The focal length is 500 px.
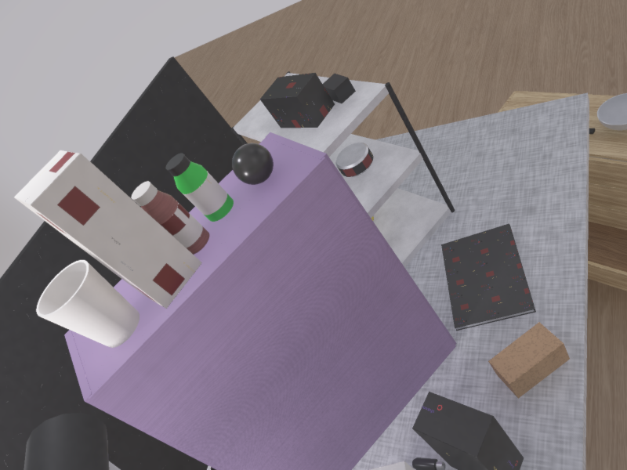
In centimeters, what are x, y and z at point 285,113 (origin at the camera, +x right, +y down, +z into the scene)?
(-5.7, -24.9, 102.7)

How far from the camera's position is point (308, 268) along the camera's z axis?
70.5cm

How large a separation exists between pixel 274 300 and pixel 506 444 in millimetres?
405

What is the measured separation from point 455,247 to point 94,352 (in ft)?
2.535

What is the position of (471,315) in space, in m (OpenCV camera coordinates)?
(0.313, 0.159, 0.990)

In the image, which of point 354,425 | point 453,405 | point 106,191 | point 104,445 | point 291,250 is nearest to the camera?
point 104,445

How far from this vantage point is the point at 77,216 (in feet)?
1.755

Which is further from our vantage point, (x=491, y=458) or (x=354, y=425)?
(x=354, y=425)

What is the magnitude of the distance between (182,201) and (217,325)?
0.954m

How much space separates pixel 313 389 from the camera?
0.797 m

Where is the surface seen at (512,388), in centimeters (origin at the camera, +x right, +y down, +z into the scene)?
(33.2, 25.5, 83.1)

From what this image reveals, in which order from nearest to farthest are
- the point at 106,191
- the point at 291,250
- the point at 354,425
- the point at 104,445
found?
the point at 104,445 < the point at 106,191 < the point at 291,250 < the point at 354,425

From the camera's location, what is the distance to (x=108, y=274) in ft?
4.329

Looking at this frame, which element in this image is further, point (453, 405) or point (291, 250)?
point (453, 405)

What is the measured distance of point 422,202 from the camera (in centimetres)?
125.2

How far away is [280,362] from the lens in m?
0.739

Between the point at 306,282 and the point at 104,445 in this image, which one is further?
the point at 306,282

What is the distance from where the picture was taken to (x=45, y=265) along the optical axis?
1.188 metres

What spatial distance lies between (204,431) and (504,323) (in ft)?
1.927

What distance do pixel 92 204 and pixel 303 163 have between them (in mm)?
270

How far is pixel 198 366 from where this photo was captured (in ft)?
2.170

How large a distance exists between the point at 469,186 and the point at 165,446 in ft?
3.592

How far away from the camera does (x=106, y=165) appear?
1341 millimetres
